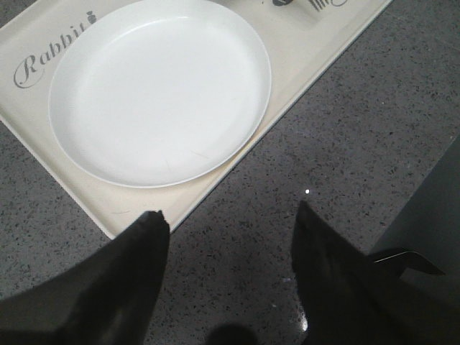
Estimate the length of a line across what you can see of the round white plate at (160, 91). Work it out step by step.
Real size ≈ 18.1 cm
Opposite edges: (49, 93), (269, 93)
Apparent size = 269 − 49 = 220 px
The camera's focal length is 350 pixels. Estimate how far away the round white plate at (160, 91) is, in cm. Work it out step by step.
Distance from the camera = focal length × real size ÷ apparent size = 350 × 18.1 ÷ 220 = 28.8 cm
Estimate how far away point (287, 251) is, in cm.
24.7
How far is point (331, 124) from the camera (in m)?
0.283
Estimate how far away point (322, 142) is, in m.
0.278
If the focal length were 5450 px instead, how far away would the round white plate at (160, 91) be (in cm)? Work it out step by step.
Distance from the camera = focal length × real size ÷ apparent size = 5450 × 18.1 ÷ 220 = 448.4 cm
